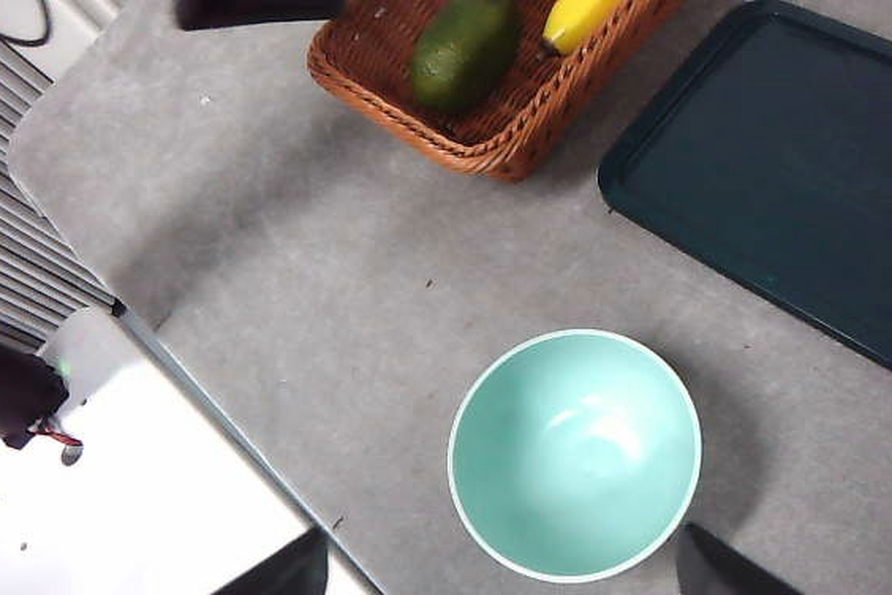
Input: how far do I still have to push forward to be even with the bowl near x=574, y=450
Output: 23.9 centimetres
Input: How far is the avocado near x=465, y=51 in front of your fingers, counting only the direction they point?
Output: 39.5 centimetres
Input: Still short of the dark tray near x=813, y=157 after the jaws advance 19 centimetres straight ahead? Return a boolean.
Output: true
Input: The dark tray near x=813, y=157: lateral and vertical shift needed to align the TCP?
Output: 17.3 centimetres to the right, 4.2 centimetres up
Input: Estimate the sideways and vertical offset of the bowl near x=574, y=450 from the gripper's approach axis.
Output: 3.9 centimetres to the right, 10.3 centimetres down
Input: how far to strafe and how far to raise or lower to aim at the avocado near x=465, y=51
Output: 2.3 centimetres to the left, 10.1 centimetres up
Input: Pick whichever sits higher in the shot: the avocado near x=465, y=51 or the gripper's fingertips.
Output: the avocado near x=465, y=51
